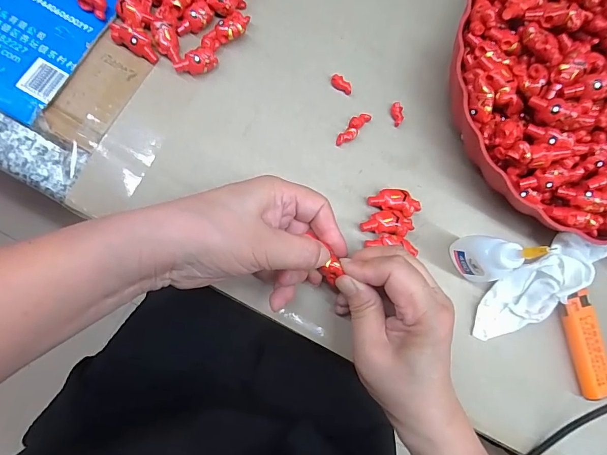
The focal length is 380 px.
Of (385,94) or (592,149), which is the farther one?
(385,94)

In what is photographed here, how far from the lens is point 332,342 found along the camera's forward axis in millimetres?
279

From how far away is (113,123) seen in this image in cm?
27.6

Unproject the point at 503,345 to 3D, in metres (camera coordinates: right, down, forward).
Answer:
(0.152, 0.090, 0.291)

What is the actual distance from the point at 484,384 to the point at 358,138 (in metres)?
0.21

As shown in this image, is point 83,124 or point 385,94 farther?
point 385,94

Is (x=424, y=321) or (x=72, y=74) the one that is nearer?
(x=424, y=321)

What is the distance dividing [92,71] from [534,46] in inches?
12.21

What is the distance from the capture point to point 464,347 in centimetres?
28.8

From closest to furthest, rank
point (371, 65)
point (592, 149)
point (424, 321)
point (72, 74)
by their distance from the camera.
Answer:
point (424, 321) → point (592, 149) → point (72, 74) → point (371, 65)

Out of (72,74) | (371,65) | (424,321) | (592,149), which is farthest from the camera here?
(371,65)

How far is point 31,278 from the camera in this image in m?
0.19

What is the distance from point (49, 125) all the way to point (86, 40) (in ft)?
0.23

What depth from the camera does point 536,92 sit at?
0.26 m

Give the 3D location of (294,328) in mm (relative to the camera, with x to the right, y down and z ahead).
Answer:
(-7, 73, 277)

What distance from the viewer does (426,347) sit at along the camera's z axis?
216 millimetres

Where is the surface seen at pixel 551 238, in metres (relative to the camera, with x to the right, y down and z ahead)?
(0.193, 0.009, 0.297)

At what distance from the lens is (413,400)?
22.2 cm

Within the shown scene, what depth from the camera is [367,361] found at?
22.7cm

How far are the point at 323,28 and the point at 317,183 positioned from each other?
132 millimetres

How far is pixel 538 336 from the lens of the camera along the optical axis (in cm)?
29.4

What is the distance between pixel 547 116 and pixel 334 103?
0.15 m

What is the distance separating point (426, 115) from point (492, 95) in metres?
0.06
